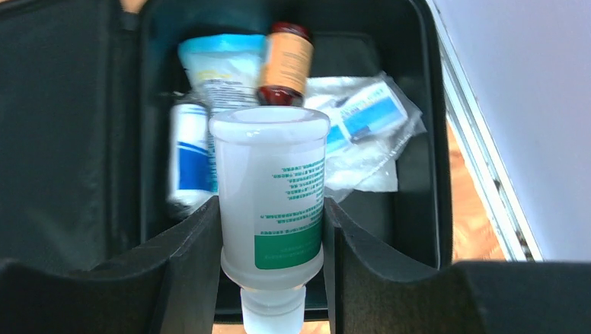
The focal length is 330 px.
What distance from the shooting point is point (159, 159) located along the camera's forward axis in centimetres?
25.0

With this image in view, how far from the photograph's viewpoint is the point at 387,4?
0.282 meters

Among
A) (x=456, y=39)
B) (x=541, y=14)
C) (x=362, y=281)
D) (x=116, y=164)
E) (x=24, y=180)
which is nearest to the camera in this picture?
(x=362, y=281)

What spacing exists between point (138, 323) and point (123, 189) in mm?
186

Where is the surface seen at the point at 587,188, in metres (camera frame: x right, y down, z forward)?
(0.266, 0.019, 0.303)

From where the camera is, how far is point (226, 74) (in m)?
0.296

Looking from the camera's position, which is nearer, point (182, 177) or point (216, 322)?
point (216, 322)

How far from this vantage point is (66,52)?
0.240 m

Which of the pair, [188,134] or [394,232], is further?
[394,232]

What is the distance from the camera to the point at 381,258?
0.081 metres

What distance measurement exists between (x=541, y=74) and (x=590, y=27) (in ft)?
0.180

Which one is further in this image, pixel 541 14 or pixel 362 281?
pixel 541 14

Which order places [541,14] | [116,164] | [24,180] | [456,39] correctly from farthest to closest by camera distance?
[456,39] → [541,14] → [24,180] → [116,164]

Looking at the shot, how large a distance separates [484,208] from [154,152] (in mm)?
319

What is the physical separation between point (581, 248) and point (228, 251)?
0.379m

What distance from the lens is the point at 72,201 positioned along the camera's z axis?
0.750 feet

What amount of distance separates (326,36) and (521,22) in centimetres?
17.8

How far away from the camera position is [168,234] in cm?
9.8

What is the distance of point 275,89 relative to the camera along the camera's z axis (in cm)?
27.3

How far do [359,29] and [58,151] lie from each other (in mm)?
286

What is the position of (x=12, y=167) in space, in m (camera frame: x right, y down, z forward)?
(-0.224, 0.000, 0.250)

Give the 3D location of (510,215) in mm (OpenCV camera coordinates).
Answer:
(244, 55, 375)

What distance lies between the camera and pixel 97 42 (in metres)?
0.226
